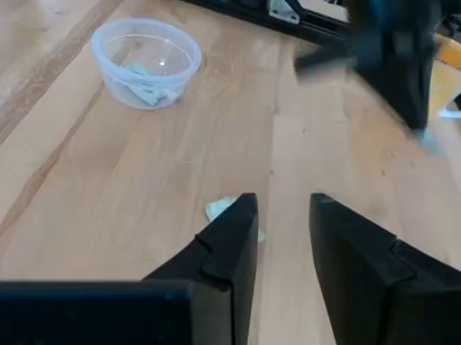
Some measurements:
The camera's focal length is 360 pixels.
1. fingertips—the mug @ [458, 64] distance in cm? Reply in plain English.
Distance is 42.0 cm.
